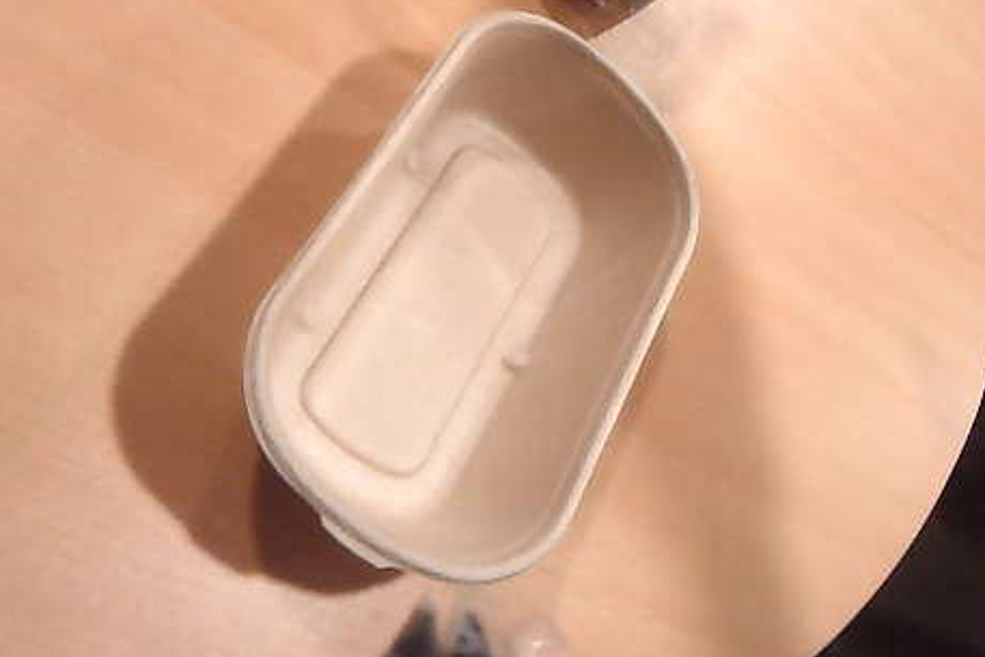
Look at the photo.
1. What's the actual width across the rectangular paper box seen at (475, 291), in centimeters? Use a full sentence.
Side to side, the width of the rectangular paper box seen at (475, 291) is about 11.0 centimeters.
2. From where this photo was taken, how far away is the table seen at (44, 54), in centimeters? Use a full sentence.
The table seen at (44, 54) appears at a camera distance of 29.1 centimeters.
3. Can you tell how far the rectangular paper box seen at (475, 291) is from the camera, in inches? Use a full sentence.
The rectangular paper box seen at (475, 291) is at a depth of 13.8 inches.
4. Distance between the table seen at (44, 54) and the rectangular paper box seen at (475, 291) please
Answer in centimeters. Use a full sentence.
The distance separating the table seen at (44, 54) and the rectangular paper box seen at (475, 291) is roughly 15.5 centimeters.
